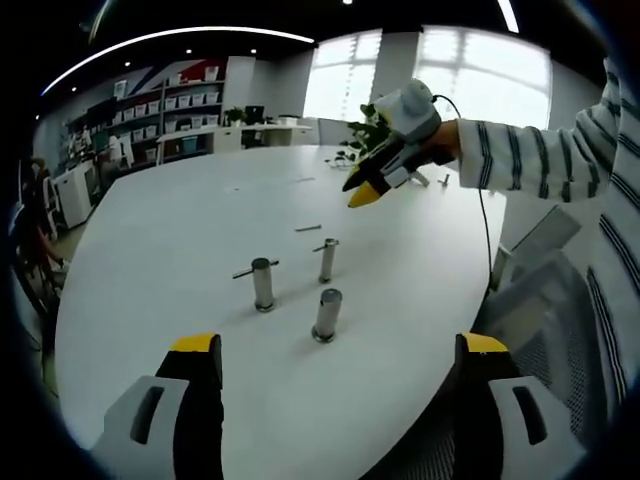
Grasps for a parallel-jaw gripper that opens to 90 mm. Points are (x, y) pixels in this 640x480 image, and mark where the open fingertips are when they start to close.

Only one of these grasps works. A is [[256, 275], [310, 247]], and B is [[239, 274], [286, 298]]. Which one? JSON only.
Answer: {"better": "B", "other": "finger_hits_object"}

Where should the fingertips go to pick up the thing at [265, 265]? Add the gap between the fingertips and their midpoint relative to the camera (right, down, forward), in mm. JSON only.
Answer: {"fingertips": [[237, 309], [281, 266]], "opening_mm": 80, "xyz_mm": [-80, 45, 218]}

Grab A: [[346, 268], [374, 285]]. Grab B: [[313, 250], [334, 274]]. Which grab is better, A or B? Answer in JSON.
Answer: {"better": "B", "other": "misses"}

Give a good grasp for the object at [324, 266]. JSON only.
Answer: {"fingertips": [[296, 258], [352, 262]]}

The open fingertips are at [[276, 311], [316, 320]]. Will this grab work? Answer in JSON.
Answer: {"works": false, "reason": "finger_hits_object"}

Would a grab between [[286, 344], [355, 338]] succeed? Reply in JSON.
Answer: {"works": false, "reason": "misses"}

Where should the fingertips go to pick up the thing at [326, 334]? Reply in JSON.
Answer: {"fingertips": [[307, 311], [348, 319]]}

